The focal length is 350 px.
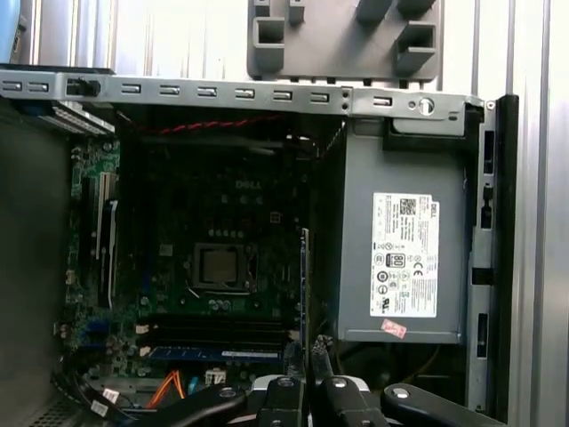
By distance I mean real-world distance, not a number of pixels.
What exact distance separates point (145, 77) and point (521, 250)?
0.40m

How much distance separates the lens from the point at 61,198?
1.156ft

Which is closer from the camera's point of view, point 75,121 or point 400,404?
point 400,404

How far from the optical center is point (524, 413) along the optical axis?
382mm

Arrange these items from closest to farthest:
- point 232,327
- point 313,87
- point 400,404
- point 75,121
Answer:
point 400,404 < point 313,87 < point 75,121 < point 232,327

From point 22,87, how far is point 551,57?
494mm

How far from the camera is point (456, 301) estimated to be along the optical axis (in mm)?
223

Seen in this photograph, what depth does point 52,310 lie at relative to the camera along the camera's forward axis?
0.34 m

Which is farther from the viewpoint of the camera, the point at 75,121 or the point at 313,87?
the point at 75,121

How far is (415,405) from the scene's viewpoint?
0.10m

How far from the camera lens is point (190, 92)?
0.675 feet

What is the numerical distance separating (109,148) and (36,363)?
0.21 m

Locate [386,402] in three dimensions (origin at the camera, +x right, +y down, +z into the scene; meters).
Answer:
(0.030, 0.054, 0.103)

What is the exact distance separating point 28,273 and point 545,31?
1.902ft

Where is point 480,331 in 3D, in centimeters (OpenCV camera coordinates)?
(12.2, 7.0, 21.6)

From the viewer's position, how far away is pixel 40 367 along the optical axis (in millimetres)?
324

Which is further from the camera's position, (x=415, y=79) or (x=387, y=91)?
(x=415, y=79)

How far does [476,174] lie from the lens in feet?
0.71

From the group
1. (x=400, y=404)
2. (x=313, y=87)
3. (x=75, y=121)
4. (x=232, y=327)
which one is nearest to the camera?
(x=400, y=404)

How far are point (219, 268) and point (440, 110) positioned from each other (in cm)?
24.5

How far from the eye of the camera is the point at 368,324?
222 millimetres

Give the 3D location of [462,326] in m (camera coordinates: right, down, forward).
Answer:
(0.114, 0.068, 0.222)

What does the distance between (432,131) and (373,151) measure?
3.6 centimetres
